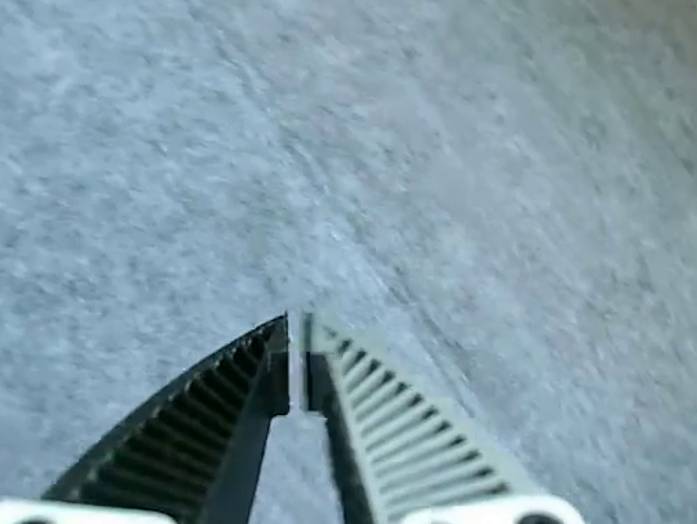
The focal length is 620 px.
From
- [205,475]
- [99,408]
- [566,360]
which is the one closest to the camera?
[205,475]

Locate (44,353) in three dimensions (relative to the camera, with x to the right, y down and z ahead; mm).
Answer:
(-81, 25, 164)

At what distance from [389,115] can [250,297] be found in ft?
0.263

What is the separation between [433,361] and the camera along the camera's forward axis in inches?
7.64

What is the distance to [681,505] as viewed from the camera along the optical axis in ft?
0.695

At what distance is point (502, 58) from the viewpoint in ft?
0.749

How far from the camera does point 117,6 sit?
7.60 inches

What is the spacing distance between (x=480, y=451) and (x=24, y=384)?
0.126 metres

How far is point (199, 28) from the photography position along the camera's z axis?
202mm

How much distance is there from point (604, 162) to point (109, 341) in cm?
18.0

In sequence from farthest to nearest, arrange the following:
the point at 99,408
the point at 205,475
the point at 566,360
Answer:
the point at 566,360 → the point at 99,408 → the point at 205,475

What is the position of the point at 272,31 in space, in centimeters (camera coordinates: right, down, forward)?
(-2.6, -8.0, 21.1)

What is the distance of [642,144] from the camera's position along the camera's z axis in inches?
9.49

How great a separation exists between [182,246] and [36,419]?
6.0 cm

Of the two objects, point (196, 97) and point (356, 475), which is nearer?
point (356, 475)

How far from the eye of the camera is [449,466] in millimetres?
87

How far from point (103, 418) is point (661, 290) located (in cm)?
19.0

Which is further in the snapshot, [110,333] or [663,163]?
[663,163]

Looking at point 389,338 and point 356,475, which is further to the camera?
point 389,338

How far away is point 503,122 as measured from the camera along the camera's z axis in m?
0.223

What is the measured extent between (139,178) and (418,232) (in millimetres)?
89

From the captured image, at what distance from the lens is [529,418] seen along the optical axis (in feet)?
0.653

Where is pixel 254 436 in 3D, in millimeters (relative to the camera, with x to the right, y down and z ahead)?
(-16, 29, 106)
